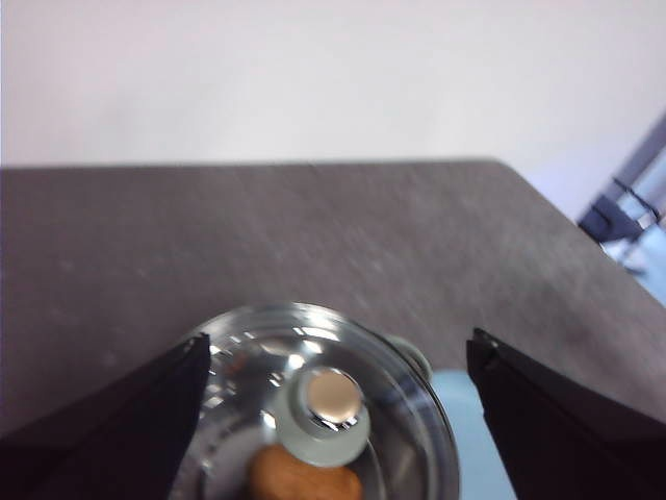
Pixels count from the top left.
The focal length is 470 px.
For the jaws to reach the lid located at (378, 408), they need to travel thirty-three millimetres right, two hundred seven millimetres down and two hundred twenty-nine millimetres forward.
